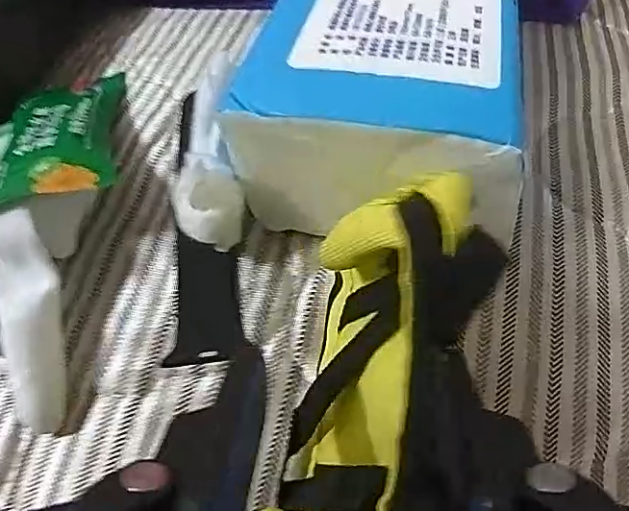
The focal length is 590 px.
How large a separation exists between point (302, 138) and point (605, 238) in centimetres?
11.6

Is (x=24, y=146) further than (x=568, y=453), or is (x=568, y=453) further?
(x=24, y=146)

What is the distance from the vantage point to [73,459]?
0.17 m

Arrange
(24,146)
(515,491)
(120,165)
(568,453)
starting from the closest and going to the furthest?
1. (515,491)
2. (568,453)
3. (24,146)
4. (120,165)

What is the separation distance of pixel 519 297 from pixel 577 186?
0.06 m

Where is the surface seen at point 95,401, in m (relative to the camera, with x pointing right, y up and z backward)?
(-0.072, -0.049, -0.183)

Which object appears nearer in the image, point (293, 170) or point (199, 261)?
point (293, 170)

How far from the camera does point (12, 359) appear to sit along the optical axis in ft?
0.57

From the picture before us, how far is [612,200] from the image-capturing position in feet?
0.68

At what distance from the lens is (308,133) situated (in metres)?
0.17

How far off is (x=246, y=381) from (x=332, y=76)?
0.10m

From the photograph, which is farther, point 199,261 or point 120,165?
point 120,165

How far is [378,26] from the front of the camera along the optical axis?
182 mm

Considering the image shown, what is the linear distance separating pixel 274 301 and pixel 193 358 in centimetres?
3.3

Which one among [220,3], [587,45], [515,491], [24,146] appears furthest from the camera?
[220,3]

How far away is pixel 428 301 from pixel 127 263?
0.13 meters

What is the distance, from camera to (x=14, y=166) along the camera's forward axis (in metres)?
0.19

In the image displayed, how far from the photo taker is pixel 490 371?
176 mm

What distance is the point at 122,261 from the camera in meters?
0.21

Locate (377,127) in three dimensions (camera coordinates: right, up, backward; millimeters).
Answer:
(17, 35, -158)

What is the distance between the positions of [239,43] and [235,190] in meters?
0.13

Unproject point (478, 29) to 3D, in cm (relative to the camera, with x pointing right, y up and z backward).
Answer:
(5.3, 7.3, -17.8)

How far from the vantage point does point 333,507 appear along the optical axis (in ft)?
0.37
